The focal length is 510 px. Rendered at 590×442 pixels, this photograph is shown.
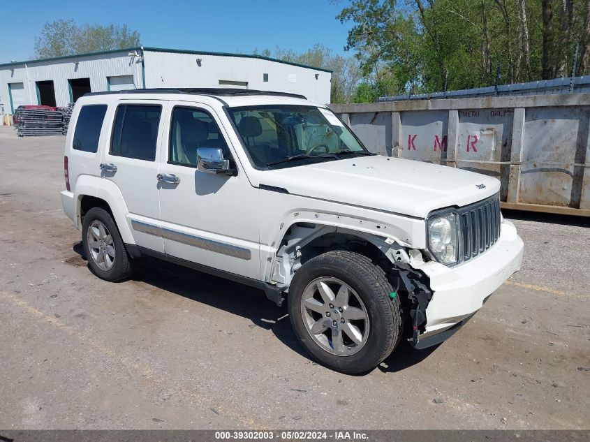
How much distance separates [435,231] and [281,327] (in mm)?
1815

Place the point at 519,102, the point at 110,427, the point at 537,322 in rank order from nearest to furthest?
the point at 110,427, the point at 537,322, the point at 519,102

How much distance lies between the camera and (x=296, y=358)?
4035 millimetres

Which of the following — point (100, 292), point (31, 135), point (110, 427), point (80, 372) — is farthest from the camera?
point (31, 135)

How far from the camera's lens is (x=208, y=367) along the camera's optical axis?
3895 mm

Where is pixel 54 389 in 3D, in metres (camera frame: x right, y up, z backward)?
(-1.71, -1.19, -3.62)

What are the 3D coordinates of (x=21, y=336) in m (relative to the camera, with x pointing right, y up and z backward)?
(-2.37, -1.00, -4.43)

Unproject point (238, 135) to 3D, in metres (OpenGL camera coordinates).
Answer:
(-0.47, 0.72, -4.29)

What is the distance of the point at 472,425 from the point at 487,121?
573 cm

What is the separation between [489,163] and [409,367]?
4.98 metres

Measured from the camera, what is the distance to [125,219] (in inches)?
207

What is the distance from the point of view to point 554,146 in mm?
7371

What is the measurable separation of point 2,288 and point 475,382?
4936 mm

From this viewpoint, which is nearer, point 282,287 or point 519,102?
point 282,287

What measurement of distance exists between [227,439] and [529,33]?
22.8 metres

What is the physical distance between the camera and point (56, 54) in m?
66.2

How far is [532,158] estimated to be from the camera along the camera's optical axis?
757cm

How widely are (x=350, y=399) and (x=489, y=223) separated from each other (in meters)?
1.76

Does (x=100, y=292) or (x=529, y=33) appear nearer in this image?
(x=100, y=292)

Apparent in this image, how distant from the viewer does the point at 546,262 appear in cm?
611

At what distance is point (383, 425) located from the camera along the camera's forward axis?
3.18 metres

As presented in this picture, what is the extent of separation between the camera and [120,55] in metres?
31.5

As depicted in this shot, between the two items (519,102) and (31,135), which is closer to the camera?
(519,102)
